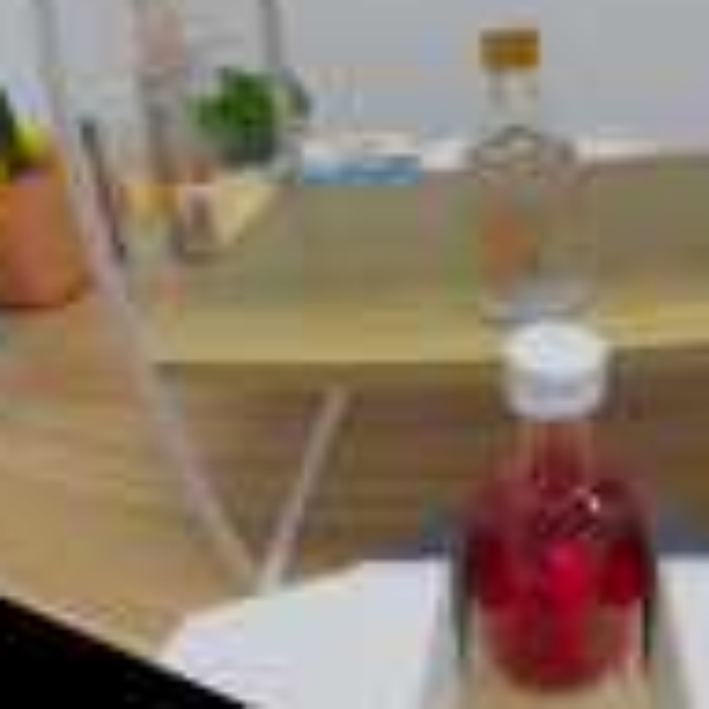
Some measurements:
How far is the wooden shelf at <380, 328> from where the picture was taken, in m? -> It's about 0.233 m away.
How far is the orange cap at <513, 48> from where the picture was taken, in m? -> It's about 0.172 m away.
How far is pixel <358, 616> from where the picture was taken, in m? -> It's about 0.092 m away.
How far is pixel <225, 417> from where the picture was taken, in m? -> It's about 0.478 m away.
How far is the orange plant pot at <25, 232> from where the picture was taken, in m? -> It's about 0.632 m away.
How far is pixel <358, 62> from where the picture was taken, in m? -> It's about 1.876 m away.
